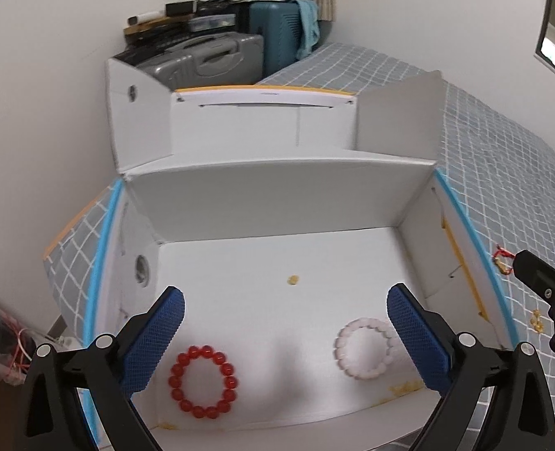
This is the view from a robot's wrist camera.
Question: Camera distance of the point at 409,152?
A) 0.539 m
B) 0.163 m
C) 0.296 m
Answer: C)

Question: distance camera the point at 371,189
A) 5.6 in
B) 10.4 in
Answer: B)

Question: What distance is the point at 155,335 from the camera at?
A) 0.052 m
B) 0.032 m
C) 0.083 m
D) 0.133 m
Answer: C)

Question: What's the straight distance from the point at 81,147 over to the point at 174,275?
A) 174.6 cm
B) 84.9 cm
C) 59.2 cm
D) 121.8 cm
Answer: C)

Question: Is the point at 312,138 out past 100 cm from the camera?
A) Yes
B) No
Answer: B)

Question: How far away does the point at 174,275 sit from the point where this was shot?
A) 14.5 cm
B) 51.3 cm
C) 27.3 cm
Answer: C)

